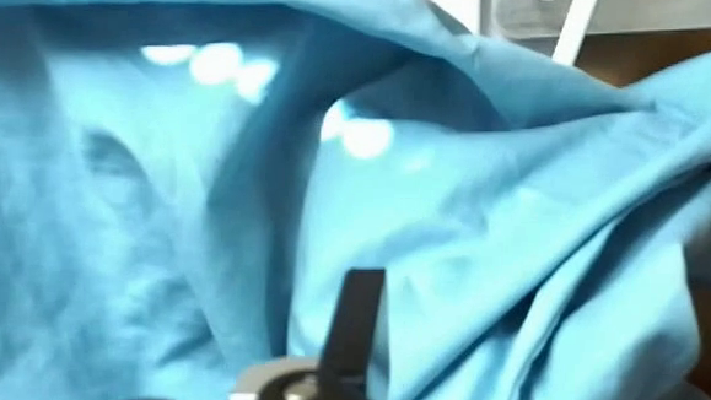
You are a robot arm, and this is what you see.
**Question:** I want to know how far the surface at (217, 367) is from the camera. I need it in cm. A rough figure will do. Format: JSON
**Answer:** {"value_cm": 30}

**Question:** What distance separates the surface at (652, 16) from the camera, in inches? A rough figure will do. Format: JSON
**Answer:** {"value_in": 12}

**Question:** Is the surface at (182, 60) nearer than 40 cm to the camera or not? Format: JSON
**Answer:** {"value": true}

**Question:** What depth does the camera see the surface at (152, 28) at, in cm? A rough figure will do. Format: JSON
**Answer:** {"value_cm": 28}

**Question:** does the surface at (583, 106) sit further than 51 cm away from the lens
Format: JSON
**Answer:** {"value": false}

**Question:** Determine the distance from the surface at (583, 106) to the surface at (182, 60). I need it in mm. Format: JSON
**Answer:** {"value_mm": 128}

